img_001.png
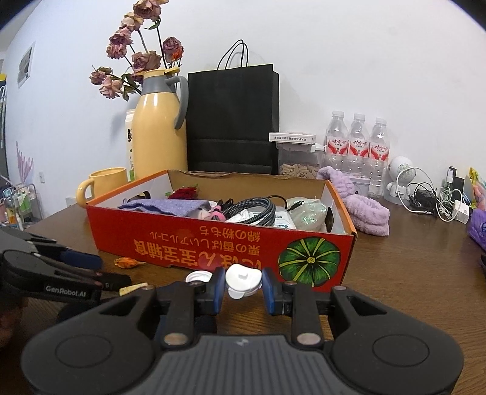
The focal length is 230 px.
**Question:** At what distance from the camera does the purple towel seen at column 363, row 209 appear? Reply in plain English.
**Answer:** In this image, the depth of the purple towel seen at column 363, row 209 is roughly 13.5 inches.

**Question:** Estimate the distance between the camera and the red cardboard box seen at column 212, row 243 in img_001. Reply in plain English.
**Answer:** The red cardboard box seen at column 212, row 243 in img_001 lies at roughly 8.7 inches from the camera.

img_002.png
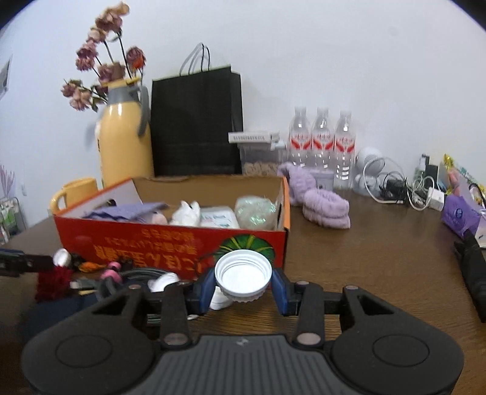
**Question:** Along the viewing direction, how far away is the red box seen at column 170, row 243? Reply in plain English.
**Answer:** Along the camera's viewing axis, the red box seen at column 170, row 243 is 8.8 inches out.

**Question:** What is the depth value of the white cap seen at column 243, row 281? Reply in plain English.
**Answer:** Relative to the camera, the white cap seen at column 243, row 281 sits at a depth of 5.2 inches.

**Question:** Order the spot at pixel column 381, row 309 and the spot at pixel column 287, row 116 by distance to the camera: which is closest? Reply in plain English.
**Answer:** From the camera's viewpoint, the closer of the spot at pixel column 381, row 309 and the spot at pixel column 287, row 116 is the spot at pixel column 381, row 309.

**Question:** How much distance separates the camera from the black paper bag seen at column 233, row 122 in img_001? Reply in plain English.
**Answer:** The z-distance from the camera to the black paper bag seen at column 233, row 122 in img_001 is 21.7 inches.

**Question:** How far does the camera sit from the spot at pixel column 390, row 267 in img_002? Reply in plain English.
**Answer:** From the look of it, the spot at pixel column 390, row 267 in img_002 is 9.9 inches from the camera.

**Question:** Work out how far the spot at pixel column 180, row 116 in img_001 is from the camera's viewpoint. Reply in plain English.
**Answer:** The spot at pixel column 180, row 116 in img_001 appears at a camera distance of 17.8 inches.

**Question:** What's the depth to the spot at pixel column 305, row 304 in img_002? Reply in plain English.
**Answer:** From the lens, the spot at pixel column 305, row 304 in img_002 is about 3.1 inches away.

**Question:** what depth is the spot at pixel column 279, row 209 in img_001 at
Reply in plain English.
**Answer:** The camera is separated from the spot at pixel column 279, row 209 in img_001 by 12.5 inches.

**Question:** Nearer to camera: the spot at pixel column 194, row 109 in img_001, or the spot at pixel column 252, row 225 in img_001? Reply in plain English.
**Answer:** Of the spot at pixel column 194, row 109 in img_001 and the spot at pixel column 252, row 225 in img_001, the camera is closer to the spot at pixel column 252, row 225 in img_001.

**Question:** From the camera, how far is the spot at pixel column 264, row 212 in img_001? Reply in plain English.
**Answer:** Seen from the camera, the spot at pixel column 264, row 212 in img_001 lies at a depth of 10.3 inches.

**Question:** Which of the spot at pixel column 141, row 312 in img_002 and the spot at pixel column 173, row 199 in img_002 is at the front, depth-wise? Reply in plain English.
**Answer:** Comparing the spot at pixel column 141, row 312 in img_002 with the spot at pixel column 173, row 199 in img_002, the nearer to the camera is the spot at pixel column 141, row 312 in img_002.

